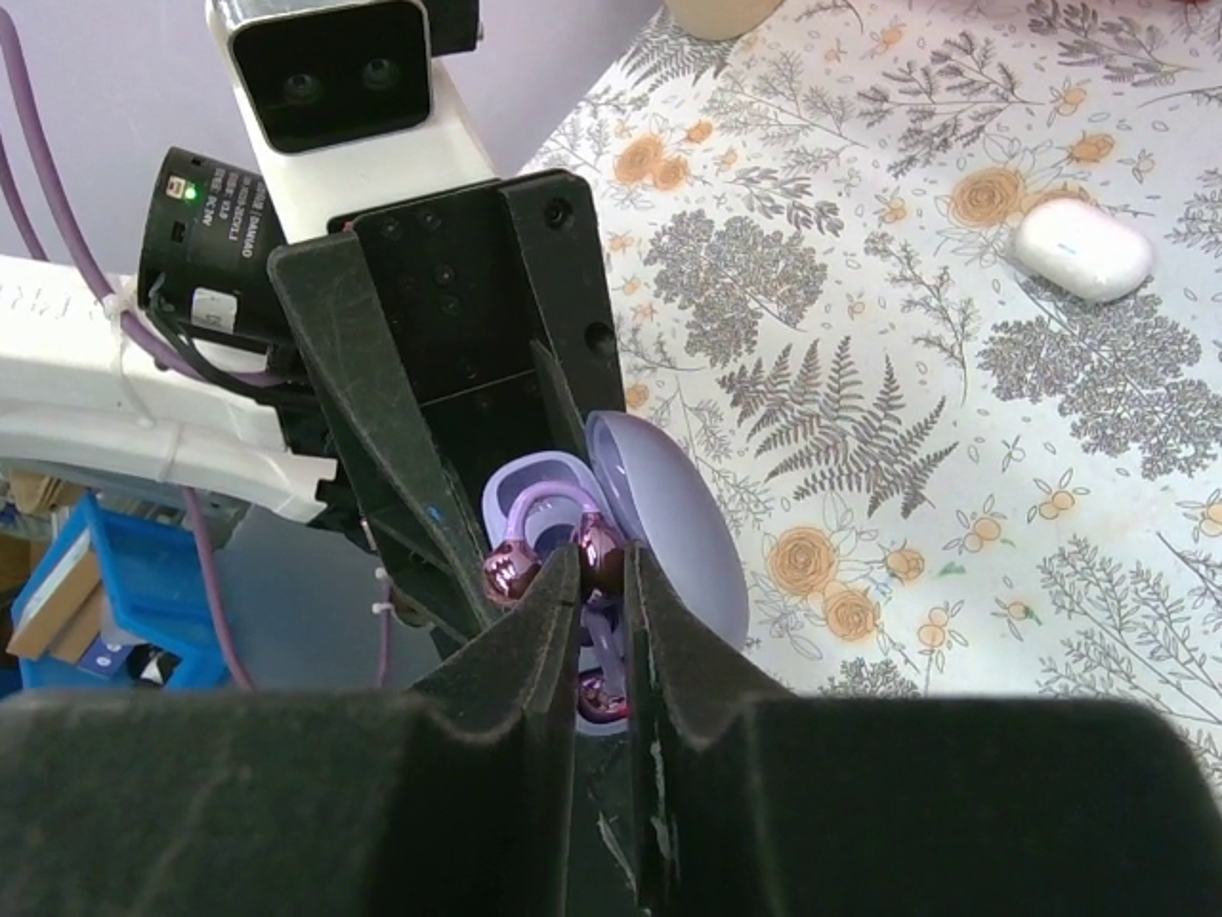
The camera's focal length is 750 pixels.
straight-line distance the white case at column 1083, row 249 to the glossy purple earbud at column 512, row 572 = 36.7 cm.
the white case measured length = 6.5 cm.
the white case breadth = 4.3 cm.
